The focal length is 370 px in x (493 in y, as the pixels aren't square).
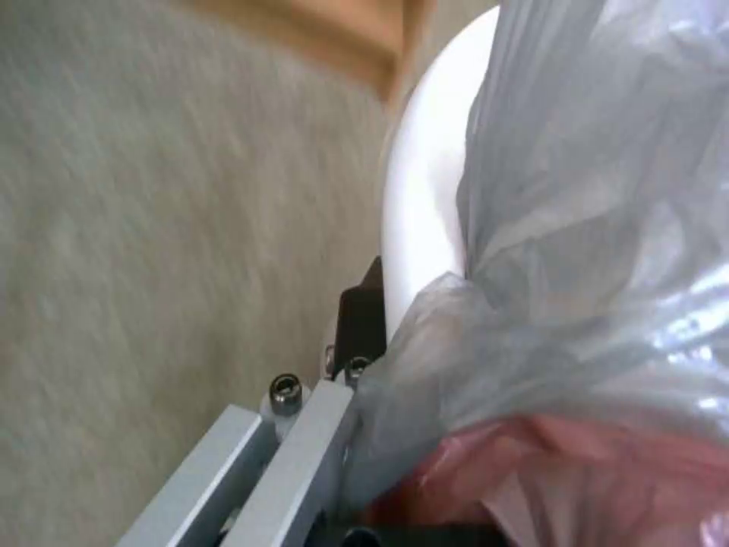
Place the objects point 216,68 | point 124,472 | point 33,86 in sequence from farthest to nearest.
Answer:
point 216,68 > point 33,86 > point 124,472

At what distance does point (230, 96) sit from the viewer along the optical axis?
1.362 ft

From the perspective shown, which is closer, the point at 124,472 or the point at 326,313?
the point at 124,472

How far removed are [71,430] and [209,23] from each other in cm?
34.4

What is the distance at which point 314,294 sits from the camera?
0.383 metres

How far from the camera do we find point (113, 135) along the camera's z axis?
1.173 feet

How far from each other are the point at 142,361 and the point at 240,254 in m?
0.111

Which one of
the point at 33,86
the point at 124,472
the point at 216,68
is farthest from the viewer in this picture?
the point at 216,68

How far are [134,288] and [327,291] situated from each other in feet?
0.580

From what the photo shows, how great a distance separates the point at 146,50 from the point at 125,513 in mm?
339

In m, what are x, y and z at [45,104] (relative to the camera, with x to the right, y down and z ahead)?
(-0.296, -0.116, 0.344)

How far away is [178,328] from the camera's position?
331mm

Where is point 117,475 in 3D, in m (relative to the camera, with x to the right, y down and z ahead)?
(-0.192, 0.120, 0.286)

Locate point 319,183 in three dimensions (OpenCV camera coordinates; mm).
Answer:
(-51, -74, 424)

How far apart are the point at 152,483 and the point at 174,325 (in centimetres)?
9.8

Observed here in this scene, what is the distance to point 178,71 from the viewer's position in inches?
15.80

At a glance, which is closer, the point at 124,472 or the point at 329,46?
the point at 124,472

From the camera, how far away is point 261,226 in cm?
38.5

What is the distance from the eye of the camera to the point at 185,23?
42.0cm

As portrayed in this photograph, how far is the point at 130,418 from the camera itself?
300 millimetres

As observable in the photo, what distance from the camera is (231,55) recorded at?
1.410ft

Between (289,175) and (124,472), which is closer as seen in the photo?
(124,472)

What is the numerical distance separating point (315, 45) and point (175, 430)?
13.91 inches
